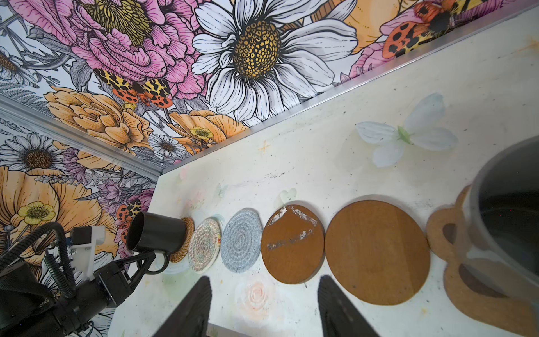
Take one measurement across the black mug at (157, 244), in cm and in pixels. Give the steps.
Actual size ≈ 11.6 cm
Edges: (127, 238), (178, 249)
Size in pixels = √((178 − 127)² + (249 − 238)²) = 52 px
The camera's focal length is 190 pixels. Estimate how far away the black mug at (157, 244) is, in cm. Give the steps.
Depth = focal length × actual size / size in pixels = 190 × 11.6 / 52 = 42.4 cm
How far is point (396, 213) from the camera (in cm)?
22.2
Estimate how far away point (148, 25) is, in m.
0.318
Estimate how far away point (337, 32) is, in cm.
30.1
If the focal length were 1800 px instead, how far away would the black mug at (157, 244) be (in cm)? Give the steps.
Depth = focal length × actual size / size in pixels = 1800 × 11.6 / 52 = 401.5 cm
